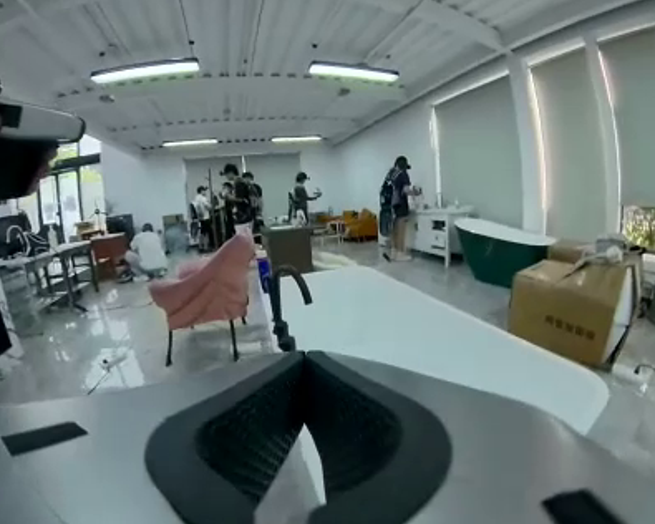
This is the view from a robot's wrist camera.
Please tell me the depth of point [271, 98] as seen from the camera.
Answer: ~362 cm
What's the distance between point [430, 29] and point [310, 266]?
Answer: ~306 cm
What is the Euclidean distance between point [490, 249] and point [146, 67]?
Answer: ~410 cm
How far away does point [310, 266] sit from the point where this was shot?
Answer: ~277 cm
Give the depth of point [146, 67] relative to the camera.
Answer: ~166 cm
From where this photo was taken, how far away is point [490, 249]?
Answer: ~250 cm
